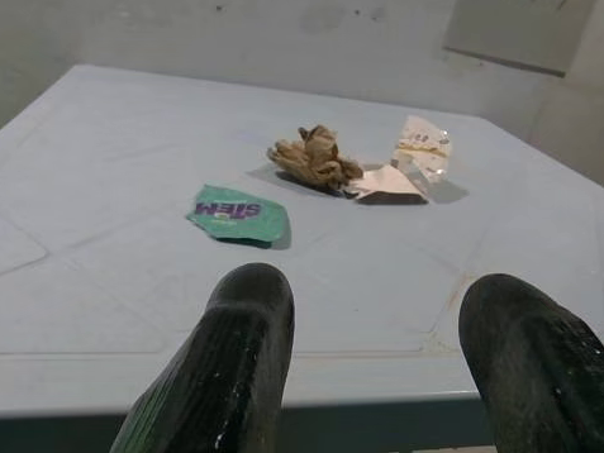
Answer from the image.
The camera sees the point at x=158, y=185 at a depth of 46.3 cm.
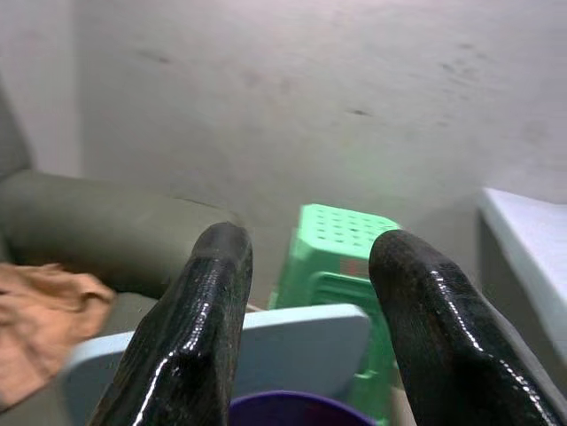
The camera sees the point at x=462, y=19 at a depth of 85.9 cm.
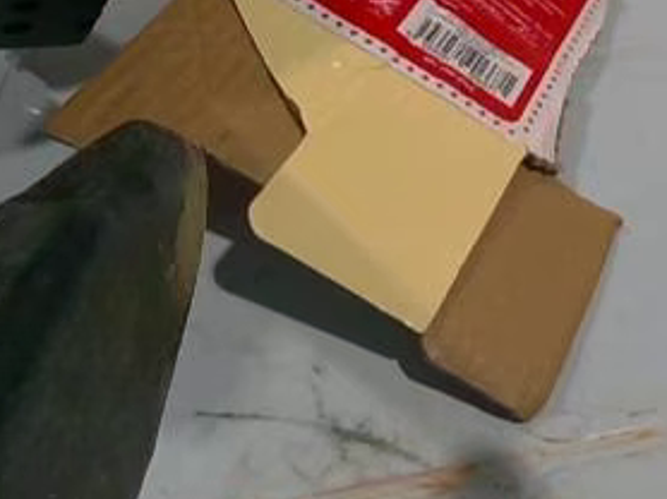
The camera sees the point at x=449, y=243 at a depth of 19.5 cm.
